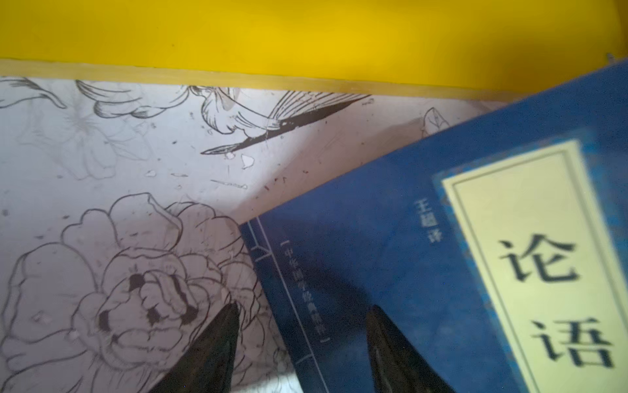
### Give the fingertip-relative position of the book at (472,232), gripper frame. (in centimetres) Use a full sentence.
Getting the fingertips onto the book at (472,232) requires moving 6.3 centimetres to the right, 3.9 centimetres up and 0.3 centimetres forward.

